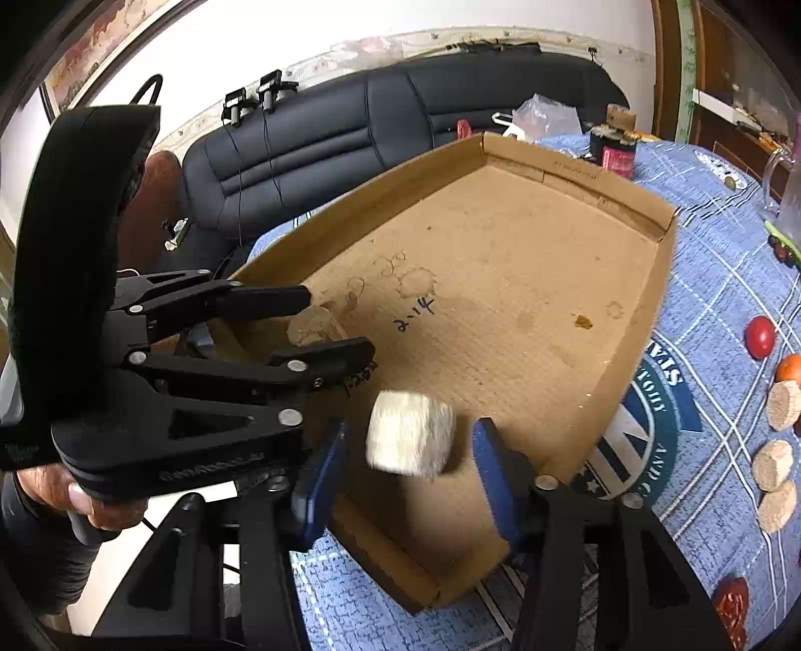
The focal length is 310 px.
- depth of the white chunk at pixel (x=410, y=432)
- approx. 4.3 inches
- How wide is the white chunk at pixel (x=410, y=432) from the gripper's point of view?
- approx. 1.3 inches
